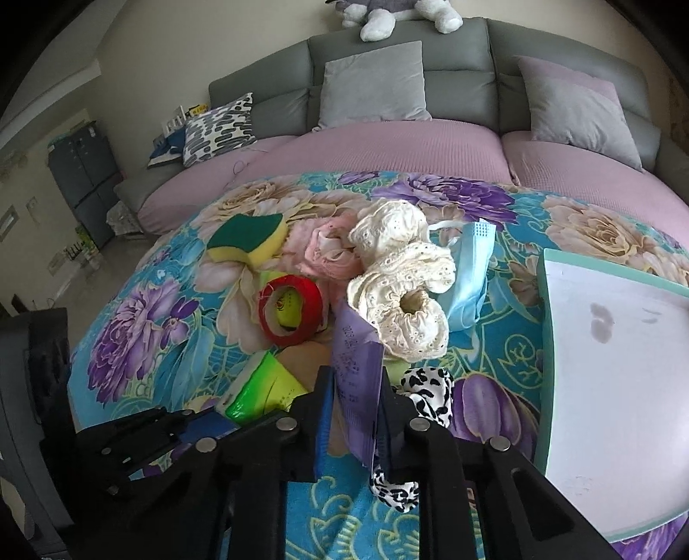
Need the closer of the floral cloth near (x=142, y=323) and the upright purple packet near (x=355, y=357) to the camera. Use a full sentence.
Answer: In this photo, of the floral cloth near (x=142, y=323) and the upright purple packet near (x=355, y=357), the one closer to the camera is the upright purple packet.
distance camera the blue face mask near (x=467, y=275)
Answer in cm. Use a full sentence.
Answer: Relative to the camera, the blue face mask near (x=467, y=275) sits at a depth of 18.1 cm.
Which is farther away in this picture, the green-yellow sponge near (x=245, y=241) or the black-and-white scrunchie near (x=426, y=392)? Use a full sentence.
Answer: Comparing the black-and-white scrunchie near (x=426, y=392) and the green-yellow sponge near (x=245, y=241), the more distant object is the green-yellow sponge.
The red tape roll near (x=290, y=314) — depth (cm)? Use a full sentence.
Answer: The red tape roll near (x=290, y=314) is at a depth of 21.6 cm.
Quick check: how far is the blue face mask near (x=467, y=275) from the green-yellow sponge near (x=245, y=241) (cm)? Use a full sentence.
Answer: A straight line from the blue face mask near (x=467, y=275) to the green-yellow sponge near (x=245, y=241) would be 24.6 cm long.
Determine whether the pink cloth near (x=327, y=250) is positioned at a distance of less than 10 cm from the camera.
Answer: nope
